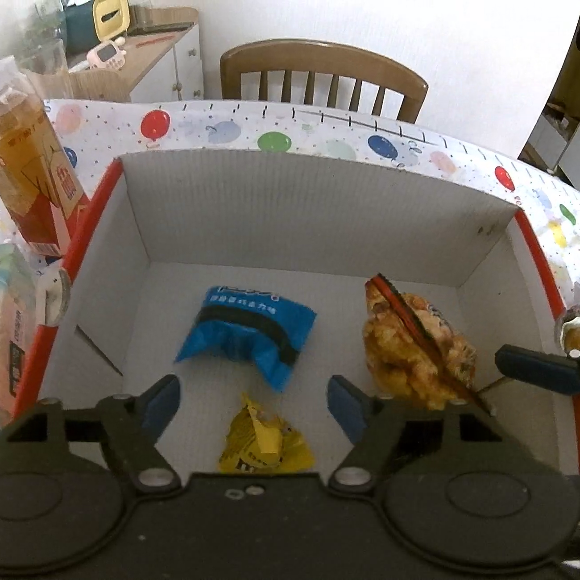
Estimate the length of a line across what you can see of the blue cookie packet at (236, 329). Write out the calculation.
Actual size ≈ 6.7 cm
Endpoints: (196, 318), (300, 349)
Size in the image = √((300 - 196)² + (349 - 318)²) = 109 px
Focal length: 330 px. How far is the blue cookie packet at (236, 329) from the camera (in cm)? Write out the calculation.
Depth = focal length · actual size / size in the image = 330 · 6.7 / 109 = 20.3 cm
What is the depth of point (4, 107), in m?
0.15
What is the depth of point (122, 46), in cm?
52.0
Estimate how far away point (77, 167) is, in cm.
32.2
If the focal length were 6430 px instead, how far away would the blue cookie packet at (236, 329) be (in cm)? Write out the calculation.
Depth = focal length · actual size / size in the image = 6430 · 6.7 / 109 = 395.2 cm
